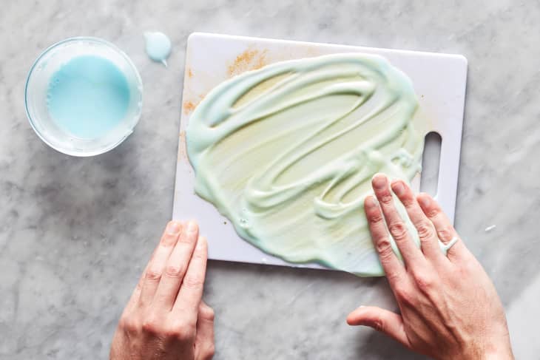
Operator: How far from the camera would you say the clear glass bowl at 42,87 is?
Robot: 880 millimeters.
Operator: Given 400 millimeters, is the white plastic cutting board nearer the camera than that? (Y/N)
Robot: N.
Operator: What's the depth to the surface at 12,205?
Robot: 904 millimeters.
Operator: Work out how far the surface at 428,18 is from the camera's viewpoint.
Robot: 896 millimeters.
Operator: What is the direct line distance between the clear glass bowl at 42,87 and the white plastic cutting board at 261,52?
Robot: 220 millimeters.
Operator: how far away is the surface at 70,41 from the surface at 12,205
Robot: 178 millimeters.
Operator: What's the camera's distance to the surface at 439,137?
Robot: 895 millimeters.
Operator: How far does the surface at 70,41 lie from the point of view of this shot?
Robot: 875 millimeters.
